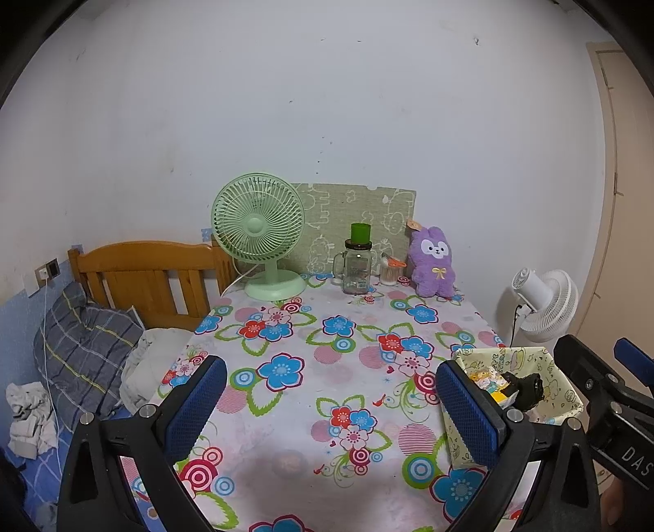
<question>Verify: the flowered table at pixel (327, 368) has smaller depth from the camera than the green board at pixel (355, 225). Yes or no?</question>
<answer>yes</answer>
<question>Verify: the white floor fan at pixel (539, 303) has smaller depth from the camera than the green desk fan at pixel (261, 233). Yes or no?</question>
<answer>no</answer>
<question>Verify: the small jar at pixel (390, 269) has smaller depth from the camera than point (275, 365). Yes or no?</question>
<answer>no</answer>
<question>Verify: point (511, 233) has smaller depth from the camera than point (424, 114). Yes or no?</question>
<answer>no</answer>
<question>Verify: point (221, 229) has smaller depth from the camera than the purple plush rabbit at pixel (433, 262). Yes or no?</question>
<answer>yes</answer>
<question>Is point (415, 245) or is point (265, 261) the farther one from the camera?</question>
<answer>point (415, 245)</answer>
